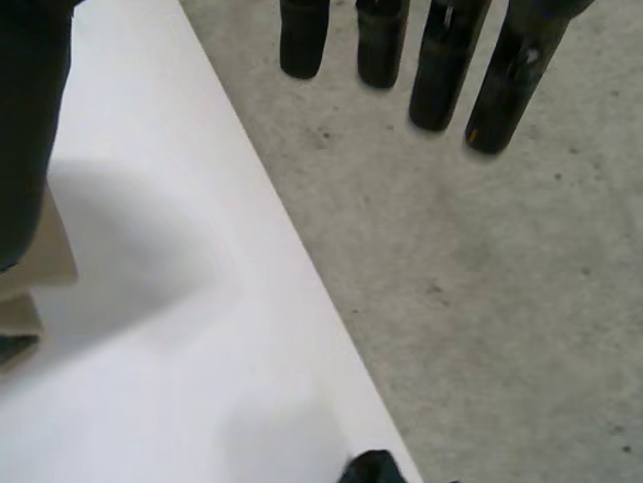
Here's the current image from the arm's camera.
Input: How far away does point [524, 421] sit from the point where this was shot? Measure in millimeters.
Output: 549 mm
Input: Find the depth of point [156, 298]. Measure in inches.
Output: 9.6 in
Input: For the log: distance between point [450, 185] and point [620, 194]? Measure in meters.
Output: 0.158 m
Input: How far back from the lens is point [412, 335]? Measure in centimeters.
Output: 55.8 cm
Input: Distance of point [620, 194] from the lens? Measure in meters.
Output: 0.502 m
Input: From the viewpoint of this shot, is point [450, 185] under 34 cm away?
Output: nope
